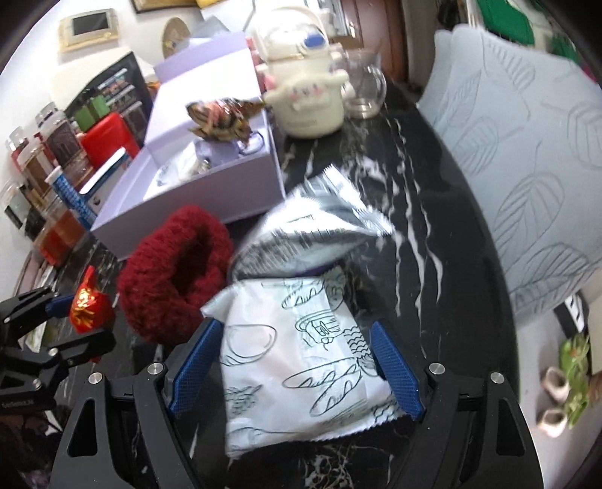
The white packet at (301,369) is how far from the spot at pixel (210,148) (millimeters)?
249mm
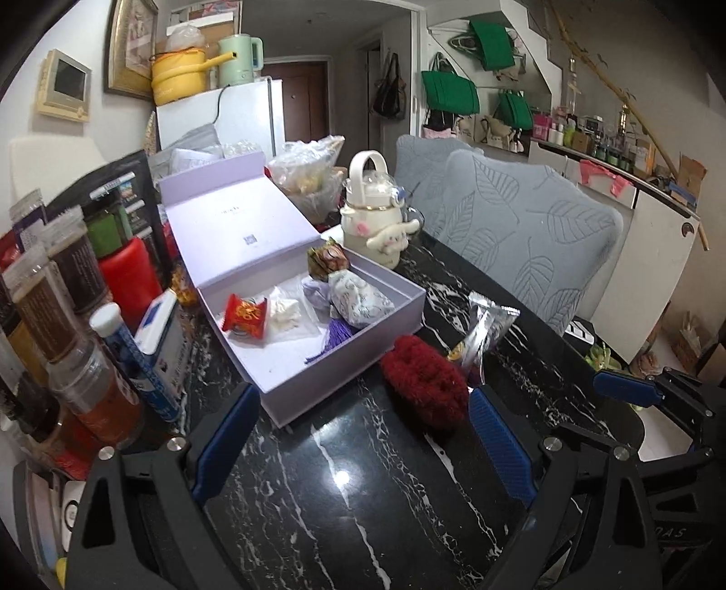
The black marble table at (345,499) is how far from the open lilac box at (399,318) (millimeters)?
200mm
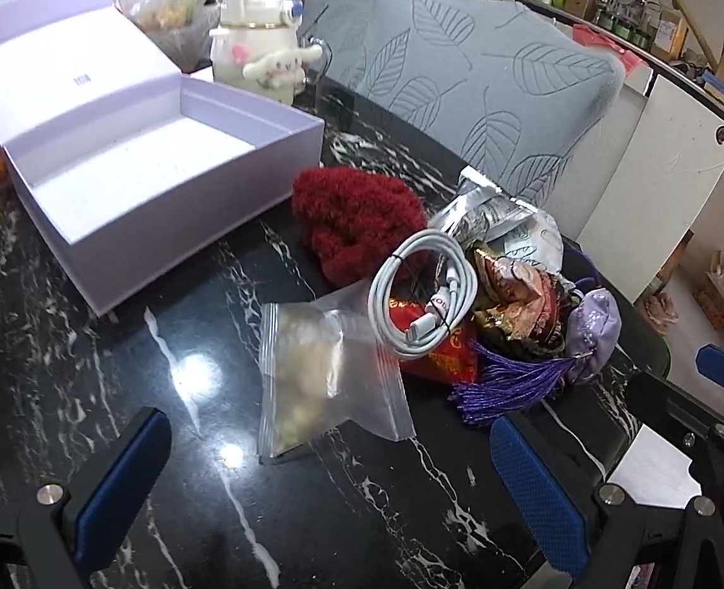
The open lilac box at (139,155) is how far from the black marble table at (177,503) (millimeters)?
325mm
